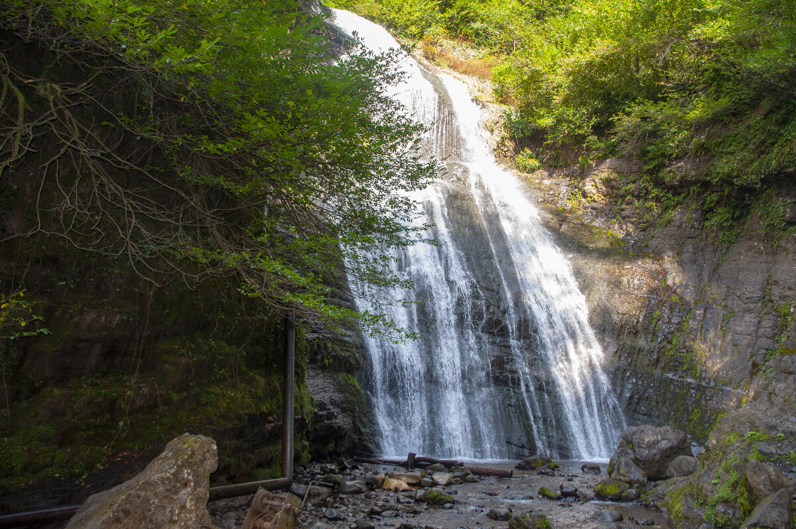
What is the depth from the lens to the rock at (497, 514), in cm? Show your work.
Edges: (487, 513), (512, 515)
True size parallel to the image plane ≈ 30.5 cm
Size in pixels = √((512 − 487)² + (515 − 513)²) = 25 px
Focal length ≈ 460 px
Depth = focal length × true size ÷ size in pixels = 460 × 30.5 ÷ 25 = 561.2 cm
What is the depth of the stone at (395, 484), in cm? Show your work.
Edges: (382, 484), (412, 488)
True size parallel to the image plane ≈ 42.7 cm
Size in pixels = √((412 − 382)² + (488 − 484)²) = 30 px
Depth = focal length × true size ÷ size in pixels = 460 × 42.7 ÷ 30 = 654.7 cm
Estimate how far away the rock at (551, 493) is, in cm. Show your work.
Edges: (539, 489), (560, 498)
True size parallel to the image plane ≈ 35.3 cm
Size in pixels = √((560 − 539)² + (498 − 489)²) = 23 px
Depth = focal length × true size ÷ size in pixels = 460 × 35.3 ÷ 23 = 706.0 cm
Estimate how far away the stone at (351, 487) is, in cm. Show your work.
Edges: (339, 489), (366, 486)
True size parallel to the image plane ≈ 36.4 cm
Size in pixels = √((366 − 339)² + (489 − 486)²) = 27 px
Depth = focal length × true size ÷ size in pixels = 460 × 36.4 ÷ 27 = 620.1 cm
